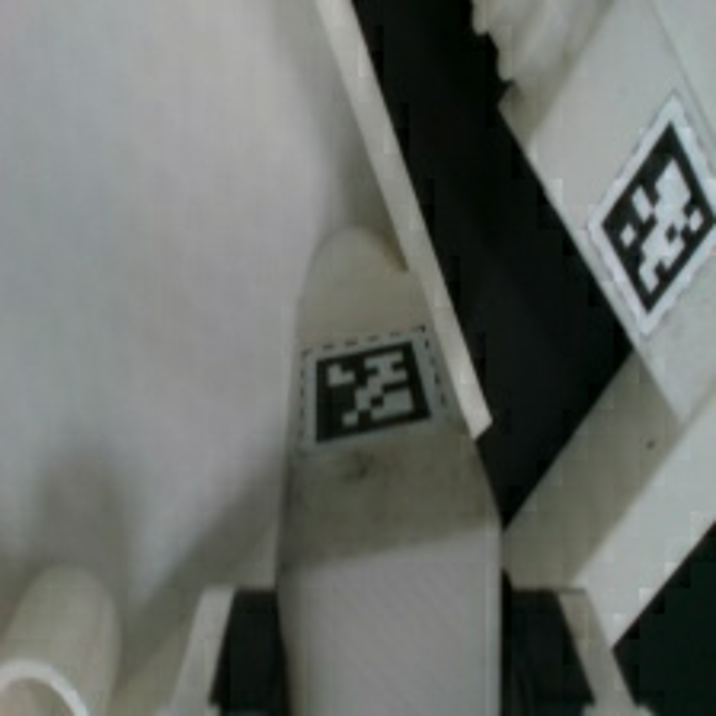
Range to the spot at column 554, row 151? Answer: 11.7cm or so.
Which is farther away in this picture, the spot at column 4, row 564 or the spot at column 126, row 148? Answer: The spot at column 4, row 564 is further.
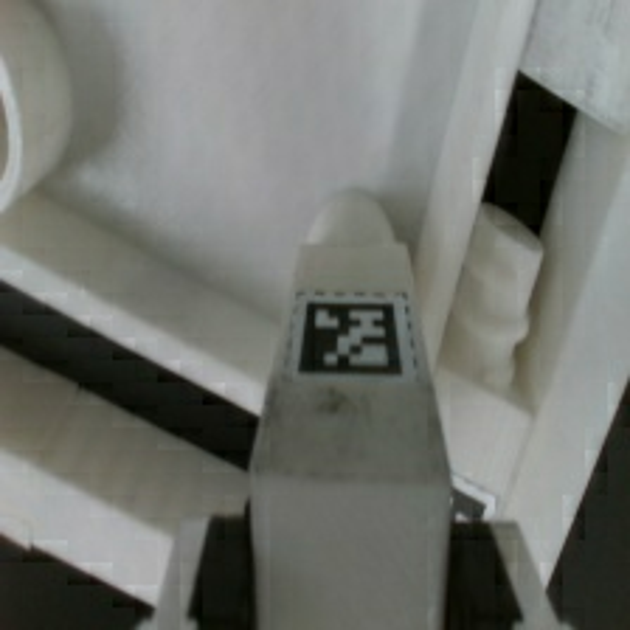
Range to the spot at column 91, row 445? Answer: 16.6cm or so.
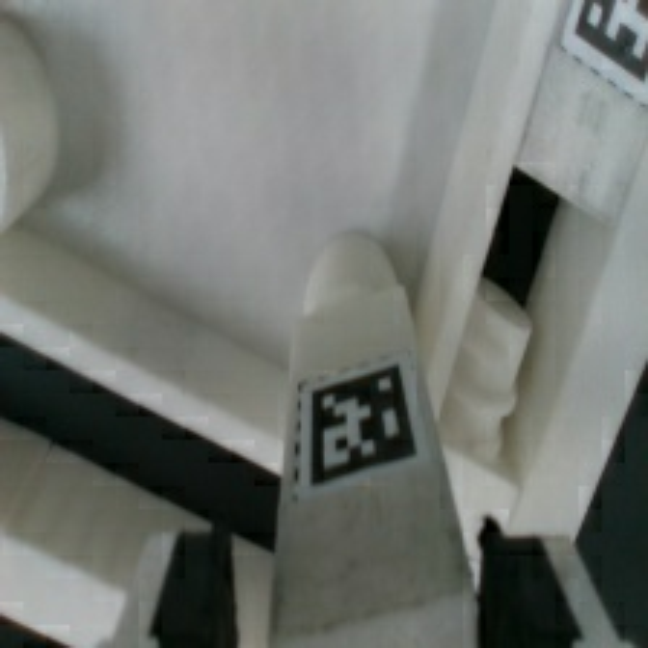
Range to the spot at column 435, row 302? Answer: 13.4cm or so.
